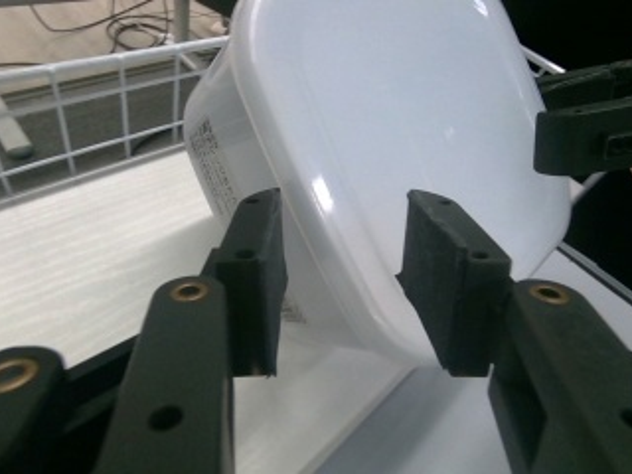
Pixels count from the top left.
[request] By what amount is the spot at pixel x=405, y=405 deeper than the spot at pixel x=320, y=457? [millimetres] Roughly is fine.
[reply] 52
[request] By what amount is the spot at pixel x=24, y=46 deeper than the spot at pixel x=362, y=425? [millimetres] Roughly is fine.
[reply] 1235
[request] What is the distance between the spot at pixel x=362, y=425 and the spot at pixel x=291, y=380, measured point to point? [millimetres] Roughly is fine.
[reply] 69
